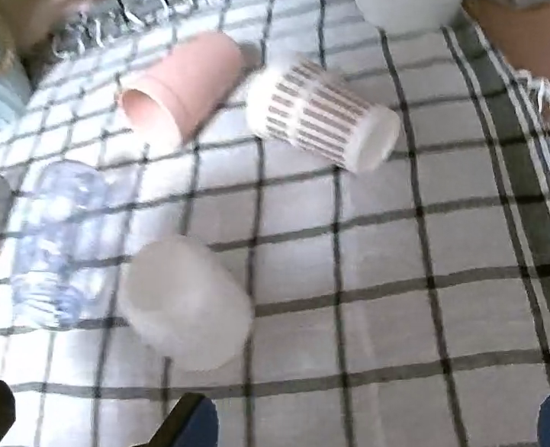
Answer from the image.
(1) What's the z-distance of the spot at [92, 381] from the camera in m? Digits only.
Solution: 0.306
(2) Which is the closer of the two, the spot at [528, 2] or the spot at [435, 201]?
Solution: spot at [435, 201]
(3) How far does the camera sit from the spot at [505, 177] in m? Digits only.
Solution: 0.295
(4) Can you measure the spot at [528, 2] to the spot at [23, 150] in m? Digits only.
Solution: 0.600
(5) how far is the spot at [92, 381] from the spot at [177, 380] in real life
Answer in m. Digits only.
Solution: 0.073
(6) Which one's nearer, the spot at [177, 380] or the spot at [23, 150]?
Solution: spot at [177, 380]
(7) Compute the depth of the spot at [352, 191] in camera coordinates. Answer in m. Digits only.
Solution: 0.327
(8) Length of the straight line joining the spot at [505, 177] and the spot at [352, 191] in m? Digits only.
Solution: 0.108
